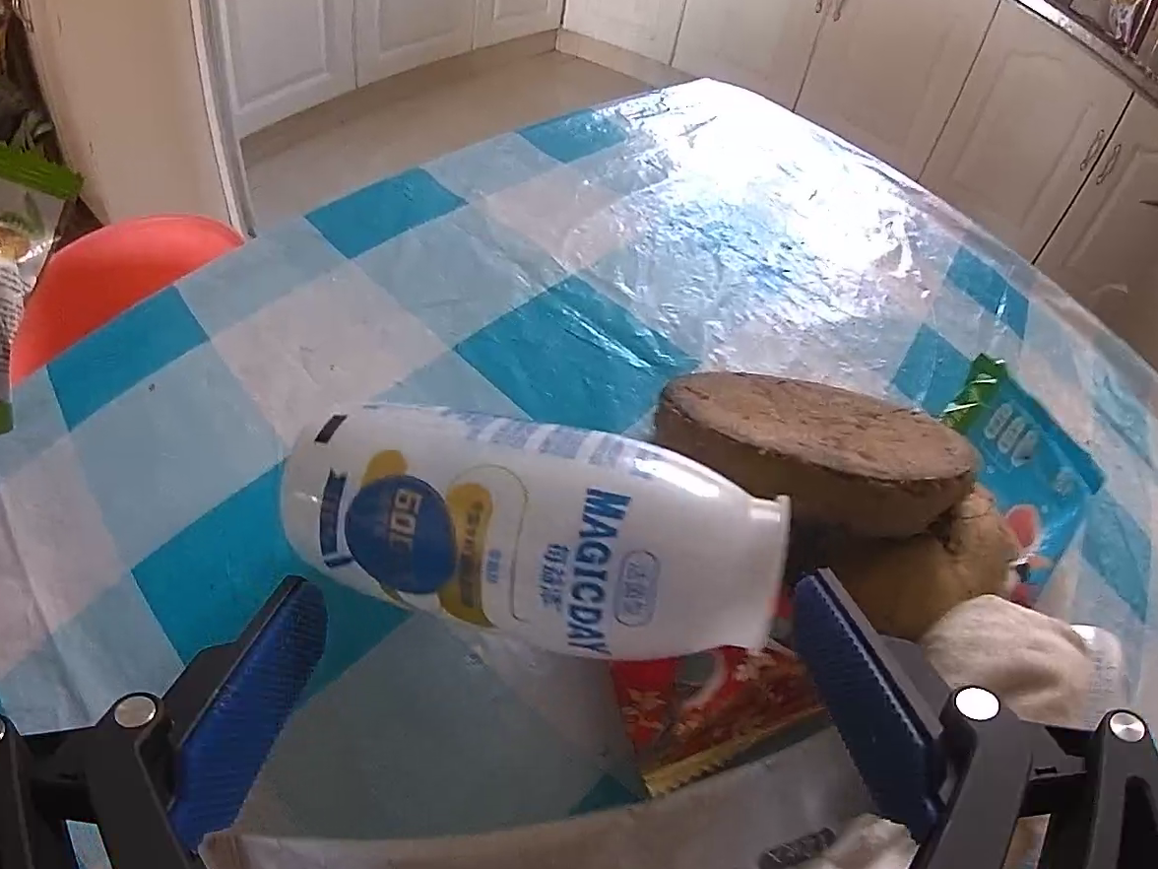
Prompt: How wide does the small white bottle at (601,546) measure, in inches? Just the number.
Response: 1.4

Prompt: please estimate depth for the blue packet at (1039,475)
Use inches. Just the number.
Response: 6.6

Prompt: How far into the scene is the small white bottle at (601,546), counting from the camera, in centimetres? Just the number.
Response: 9.3

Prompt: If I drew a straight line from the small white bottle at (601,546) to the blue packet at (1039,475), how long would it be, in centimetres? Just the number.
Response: 18.1

